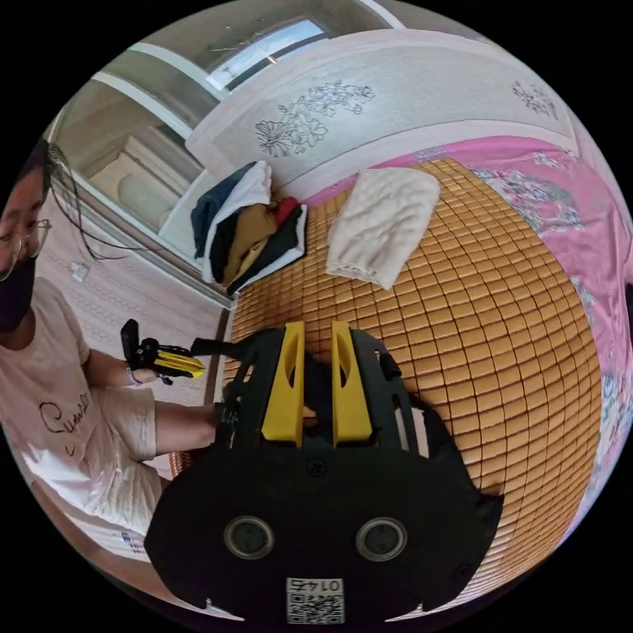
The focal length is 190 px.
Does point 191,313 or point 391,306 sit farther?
point 191,313

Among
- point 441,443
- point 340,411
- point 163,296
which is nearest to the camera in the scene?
point 340,411

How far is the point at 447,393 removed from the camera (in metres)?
0.191

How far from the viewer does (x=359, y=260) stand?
1.031ft

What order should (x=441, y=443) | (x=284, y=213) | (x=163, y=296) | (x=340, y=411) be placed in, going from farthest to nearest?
(x=163, y=296) > (x=284, y=213) > (x=441, y=443) > (x=340, y=411)

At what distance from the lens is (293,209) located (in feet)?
1.404

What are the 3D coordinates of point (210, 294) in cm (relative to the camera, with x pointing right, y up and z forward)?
(-87.3, 24.5, 134.7)

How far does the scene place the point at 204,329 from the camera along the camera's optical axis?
1.283 meters

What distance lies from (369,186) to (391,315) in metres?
0.266

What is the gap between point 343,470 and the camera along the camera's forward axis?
0.142ft

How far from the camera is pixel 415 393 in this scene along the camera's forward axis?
0.698ft

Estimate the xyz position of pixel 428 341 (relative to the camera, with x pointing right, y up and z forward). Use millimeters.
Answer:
(153, -23, 229)

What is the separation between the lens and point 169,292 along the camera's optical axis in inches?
42.04

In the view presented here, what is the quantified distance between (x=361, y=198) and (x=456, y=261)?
219mm

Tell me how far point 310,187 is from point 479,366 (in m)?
0.662

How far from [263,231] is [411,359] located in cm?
34.6

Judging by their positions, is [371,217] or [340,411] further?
[371,217]

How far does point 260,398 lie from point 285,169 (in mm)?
655

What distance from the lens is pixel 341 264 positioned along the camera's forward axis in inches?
13.43

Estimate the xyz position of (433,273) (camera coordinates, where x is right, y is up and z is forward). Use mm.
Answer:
(187, 83, 259)

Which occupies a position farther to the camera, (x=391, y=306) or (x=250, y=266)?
(x=250, y=266)

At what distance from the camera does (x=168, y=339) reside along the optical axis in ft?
3.383

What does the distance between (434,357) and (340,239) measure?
26.7 cm
